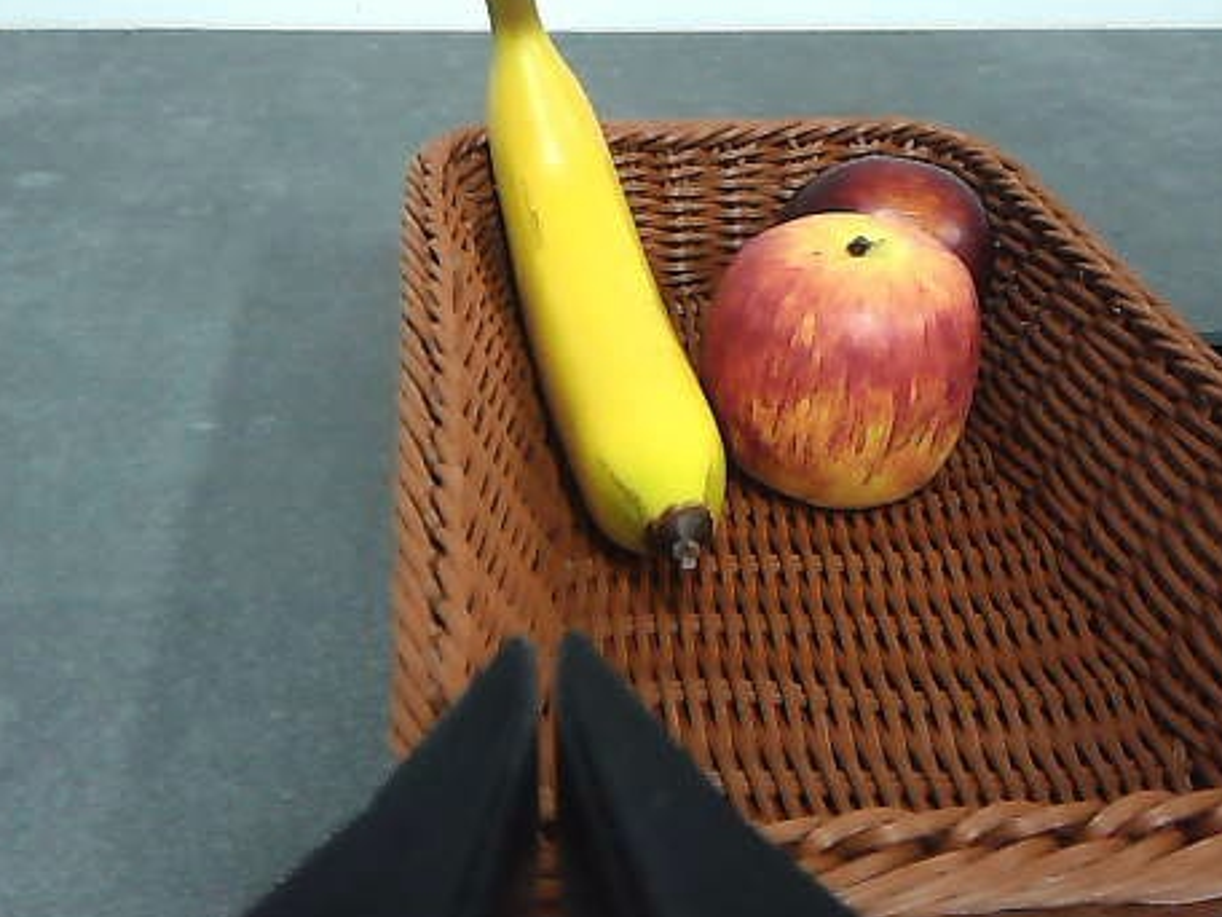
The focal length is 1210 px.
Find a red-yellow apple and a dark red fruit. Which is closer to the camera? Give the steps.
Red-yellow apple: at (842, 360), depth ≈ 29.0 cm
Dark red fruit: at (904, 199), depth ≈ 35.2 cm
Comparison: 29.0 < 35.2
Answer: red-yellow apple
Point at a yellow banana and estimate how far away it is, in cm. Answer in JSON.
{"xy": [596, 285], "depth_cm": 33.2}
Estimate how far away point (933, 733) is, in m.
0.26
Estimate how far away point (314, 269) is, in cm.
46.0
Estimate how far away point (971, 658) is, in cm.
28.0
